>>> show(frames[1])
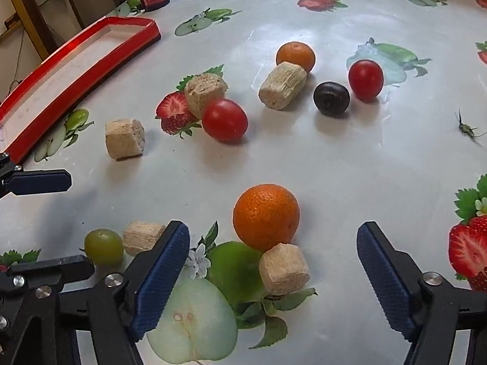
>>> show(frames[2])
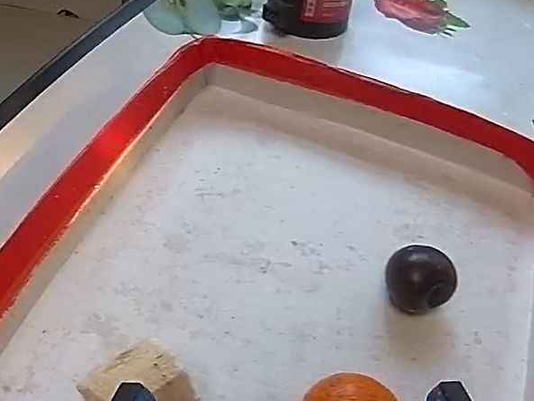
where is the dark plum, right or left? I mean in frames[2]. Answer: Right
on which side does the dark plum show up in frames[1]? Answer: Right
